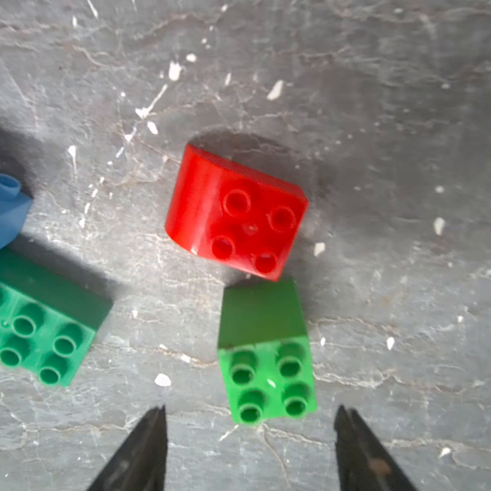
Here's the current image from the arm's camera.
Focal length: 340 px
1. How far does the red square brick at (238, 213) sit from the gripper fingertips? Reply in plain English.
Around 0.060 meters to the red square brick at (238, 213).
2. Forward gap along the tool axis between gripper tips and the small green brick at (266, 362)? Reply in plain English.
0.024 meters in the pointing direction.
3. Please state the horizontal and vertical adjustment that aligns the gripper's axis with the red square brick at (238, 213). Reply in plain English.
The in-plane displacement from the gripper axis to the red square brick at (238, 213) amounts to 0.007 meters to the left and 0.041 meters up.
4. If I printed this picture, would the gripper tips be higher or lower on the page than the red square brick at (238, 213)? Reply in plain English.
The gripper tips are lower in the picture.
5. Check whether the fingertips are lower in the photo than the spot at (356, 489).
No.
